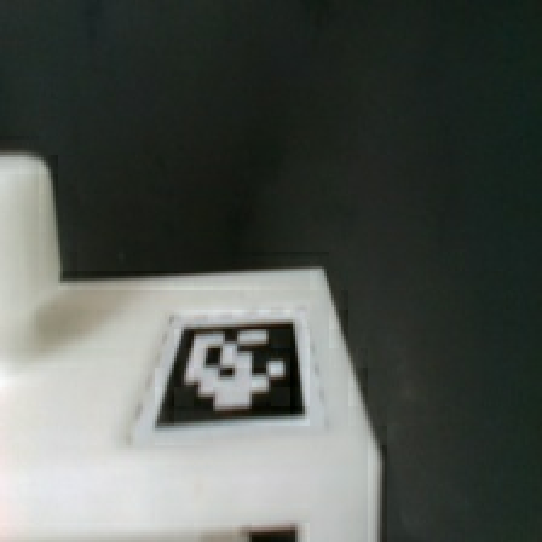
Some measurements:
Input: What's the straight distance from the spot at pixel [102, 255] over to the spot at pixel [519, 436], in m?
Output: 0.157 meters.
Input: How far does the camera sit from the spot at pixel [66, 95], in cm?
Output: 11.7 centimeters.
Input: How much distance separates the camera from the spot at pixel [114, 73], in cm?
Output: 11.6 centimeters.
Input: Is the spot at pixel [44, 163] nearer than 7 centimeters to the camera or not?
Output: Nope.
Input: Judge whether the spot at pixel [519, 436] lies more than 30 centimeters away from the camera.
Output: Nope.
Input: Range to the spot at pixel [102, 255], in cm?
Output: 12.7 centimeters.
